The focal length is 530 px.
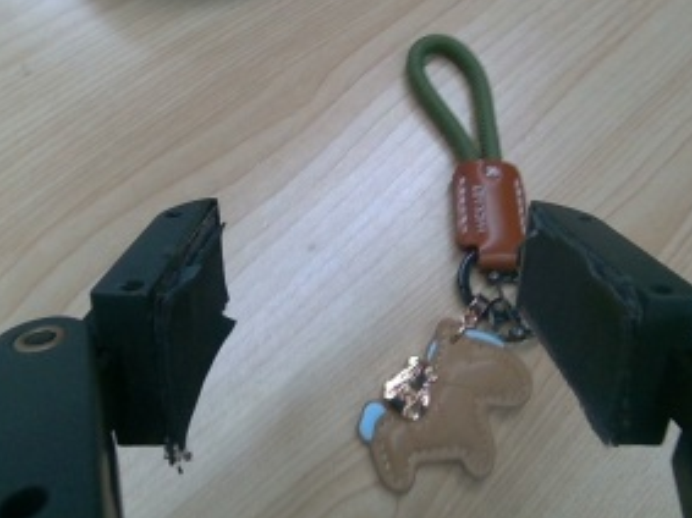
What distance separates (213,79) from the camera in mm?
215

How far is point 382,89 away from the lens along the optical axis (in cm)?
21.7

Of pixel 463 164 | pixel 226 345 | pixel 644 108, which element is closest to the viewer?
pixel 226 345

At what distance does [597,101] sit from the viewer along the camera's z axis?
0.221 metres

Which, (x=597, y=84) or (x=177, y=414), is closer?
(x=177, y=414)

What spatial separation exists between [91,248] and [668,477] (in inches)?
8.13

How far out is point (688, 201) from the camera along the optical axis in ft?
0.676

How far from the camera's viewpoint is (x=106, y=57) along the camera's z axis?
0.708 feet

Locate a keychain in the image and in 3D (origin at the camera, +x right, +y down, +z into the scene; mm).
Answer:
(487,213), at (50, -16, 188)

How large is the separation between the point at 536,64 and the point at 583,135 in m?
0.038

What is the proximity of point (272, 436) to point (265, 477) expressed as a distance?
1.2 centimetres

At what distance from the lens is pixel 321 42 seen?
224 millimetres

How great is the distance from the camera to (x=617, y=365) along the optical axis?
0.080 m

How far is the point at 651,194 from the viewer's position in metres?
0.206

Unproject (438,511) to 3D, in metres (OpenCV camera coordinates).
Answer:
(0.028, 0.077, 0.163)

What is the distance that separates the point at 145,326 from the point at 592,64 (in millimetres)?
224

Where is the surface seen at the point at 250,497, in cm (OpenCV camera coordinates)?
(-2.9, 7.2, 16.2)

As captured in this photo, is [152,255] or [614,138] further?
[614,138]
